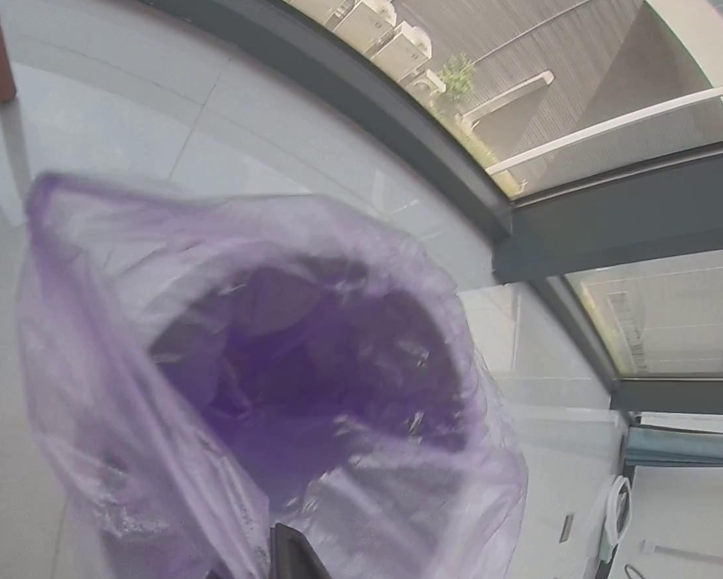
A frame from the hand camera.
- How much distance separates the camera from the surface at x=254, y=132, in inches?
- 16.8 inches
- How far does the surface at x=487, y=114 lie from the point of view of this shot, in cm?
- 61.8 centimetres
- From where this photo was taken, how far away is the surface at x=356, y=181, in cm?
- 53.3 centimetres
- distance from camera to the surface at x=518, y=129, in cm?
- 63.1 centimetres
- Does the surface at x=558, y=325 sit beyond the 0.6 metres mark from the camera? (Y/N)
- Y
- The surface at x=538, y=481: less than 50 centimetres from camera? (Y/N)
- N
